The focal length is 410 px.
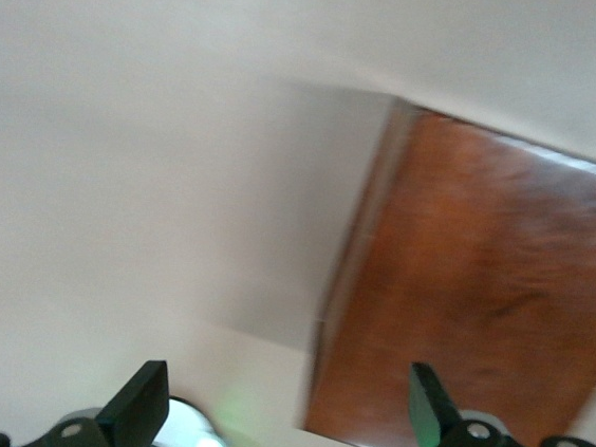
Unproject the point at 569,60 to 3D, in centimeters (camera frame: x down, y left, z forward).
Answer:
(-19.1, -31.9, 46.7)

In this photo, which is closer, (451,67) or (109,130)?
(451,67)

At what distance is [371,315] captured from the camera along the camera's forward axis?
1.226ft

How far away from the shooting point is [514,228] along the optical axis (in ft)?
1.08

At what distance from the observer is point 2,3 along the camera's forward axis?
0.54 m

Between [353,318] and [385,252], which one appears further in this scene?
[353,318]

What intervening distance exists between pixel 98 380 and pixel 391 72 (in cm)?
70.0

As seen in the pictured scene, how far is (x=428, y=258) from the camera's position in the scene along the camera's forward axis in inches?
13.70

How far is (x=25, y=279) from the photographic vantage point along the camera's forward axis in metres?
0.68

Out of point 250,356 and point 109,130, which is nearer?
point 109,130

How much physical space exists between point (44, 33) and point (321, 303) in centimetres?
52.5

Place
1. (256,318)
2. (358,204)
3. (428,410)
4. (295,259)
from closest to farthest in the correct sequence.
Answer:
1. (428,410)
2. (358,204)
3. (295,259)
4. (256,318)

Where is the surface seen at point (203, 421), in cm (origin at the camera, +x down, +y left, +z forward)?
(34.9, 16.6, 72.1)

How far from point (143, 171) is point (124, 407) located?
51.7 centimetres

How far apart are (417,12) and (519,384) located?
0.42 meters

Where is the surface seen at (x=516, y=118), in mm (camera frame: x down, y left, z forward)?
(-130, -270, 495)

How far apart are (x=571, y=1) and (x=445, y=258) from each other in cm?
34.9

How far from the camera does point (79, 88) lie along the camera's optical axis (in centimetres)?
56.3

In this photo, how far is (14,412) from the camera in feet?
2.58

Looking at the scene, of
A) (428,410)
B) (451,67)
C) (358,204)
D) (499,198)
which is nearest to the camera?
(428,410)

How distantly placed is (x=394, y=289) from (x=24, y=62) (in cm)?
56.5

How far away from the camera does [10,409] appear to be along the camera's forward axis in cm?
78.4

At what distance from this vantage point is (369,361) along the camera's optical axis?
15.38 inches
